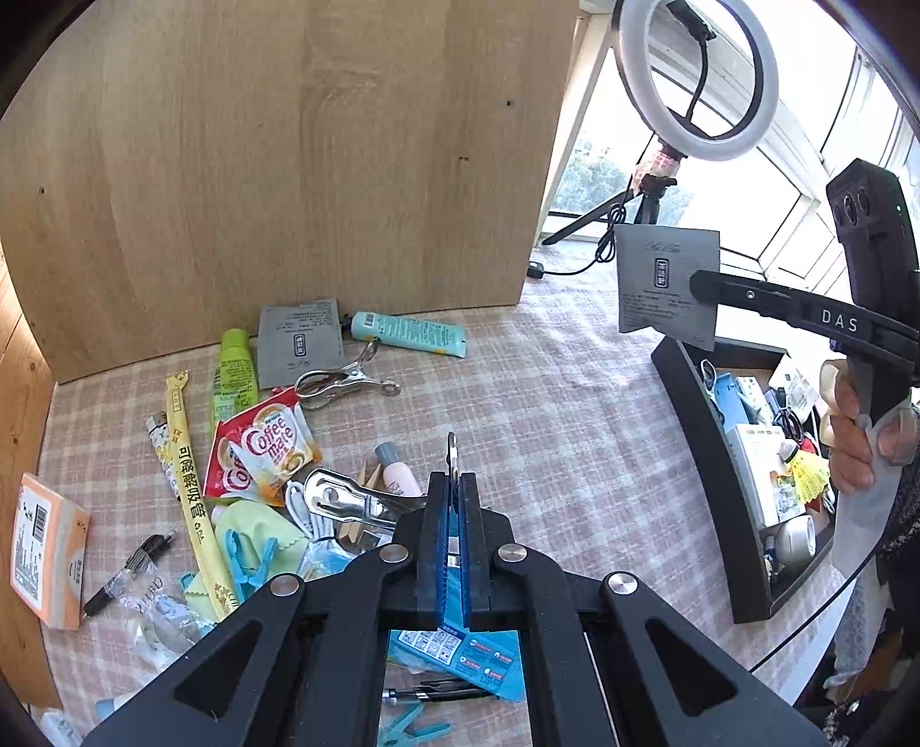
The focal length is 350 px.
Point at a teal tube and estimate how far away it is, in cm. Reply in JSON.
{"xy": [409, 334], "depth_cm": 30.7}
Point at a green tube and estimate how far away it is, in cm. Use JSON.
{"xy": [232, 372], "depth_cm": 24.5}
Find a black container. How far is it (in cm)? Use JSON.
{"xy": [708, 461], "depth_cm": 28.2}
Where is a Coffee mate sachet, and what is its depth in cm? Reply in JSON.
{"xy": [270, 449], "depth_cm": 21.3}
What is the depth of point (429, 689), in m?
0.15
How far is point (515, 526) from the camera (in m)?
0.24
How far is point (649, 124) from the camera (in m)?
0.24
